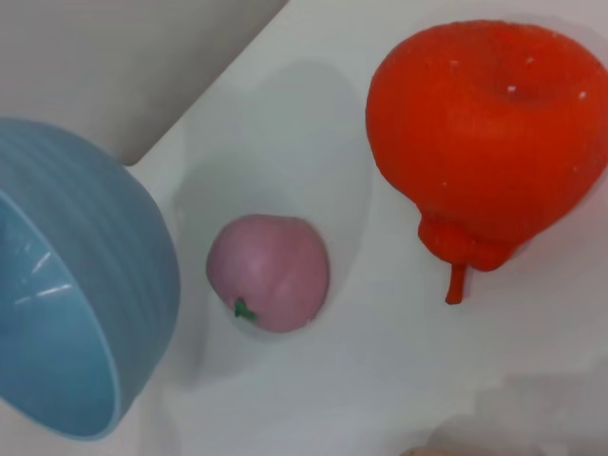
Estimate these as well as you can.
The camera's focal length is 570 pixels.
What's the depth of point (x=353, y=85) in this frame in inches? 11.7
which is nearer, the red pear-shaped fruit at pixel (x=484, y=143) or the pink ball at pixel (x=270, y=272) red pear-shaped fruit
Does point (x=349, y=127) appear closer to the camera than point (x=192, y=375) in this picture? Yes.
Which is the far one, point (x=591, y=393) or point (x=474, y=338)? point (x=474, y=338)
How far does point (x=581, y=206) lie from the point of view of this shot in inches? 7.9
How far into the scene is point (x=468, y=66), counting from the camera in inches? 6.9
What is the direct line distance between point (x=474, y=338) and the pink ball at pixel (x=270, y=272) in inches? 3.8
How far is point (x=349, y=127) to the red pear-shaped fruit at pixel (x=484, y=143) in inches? 5.2
